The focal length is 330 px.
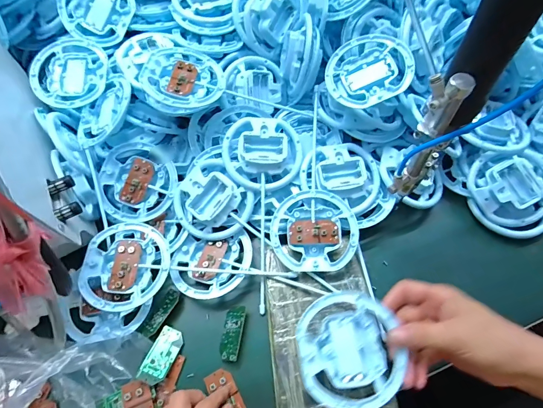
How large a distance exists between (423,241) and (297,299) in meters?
0.214

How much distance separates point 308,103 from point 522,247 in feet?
1.177

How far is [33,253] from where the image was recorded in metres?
0.190

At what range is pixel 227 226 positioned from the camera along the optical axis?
43.2 cm

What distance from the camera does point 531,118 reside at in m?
0.469

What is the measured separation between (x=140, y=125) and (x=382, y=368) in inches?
16.45

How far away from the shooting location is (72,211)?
367mm

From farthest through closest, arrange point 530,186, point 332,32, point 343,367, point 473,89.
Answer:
point 332,32 > point 530,186 > point 343,367 > point 473,89

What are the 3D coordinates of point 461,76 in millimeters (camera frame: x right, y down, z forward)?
(131, -87, 220)

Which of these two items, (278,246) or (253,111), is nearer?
(278,246)

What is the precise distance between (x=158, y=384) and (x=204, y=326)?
0.247ft

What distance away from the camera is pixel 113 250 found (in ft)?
1.351

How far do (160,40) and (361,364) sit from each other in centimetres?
47.8

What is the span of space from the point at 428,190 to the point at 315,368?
26.9 centimetres

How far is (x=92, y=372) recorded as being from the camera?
14.76 inches

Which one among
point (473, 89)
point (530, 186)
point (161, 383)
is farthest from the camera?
point (530, 186)

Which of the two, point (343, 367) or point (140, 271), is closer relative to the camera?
point (343, 367)

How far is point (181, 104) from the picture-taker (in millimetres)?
402

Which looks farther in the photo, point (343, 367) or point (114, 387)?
point (114, 387)

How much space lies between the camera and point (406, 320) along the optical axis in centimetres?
32.8

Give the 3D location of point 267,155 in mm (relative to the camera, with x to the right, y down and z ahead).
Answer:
(-5, -62, 418)

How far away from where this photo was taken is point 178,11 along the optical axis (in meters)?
0.474

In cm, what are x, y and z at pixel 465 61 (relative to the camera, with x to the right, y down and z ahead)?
(13.3, -9.8, 22.0)
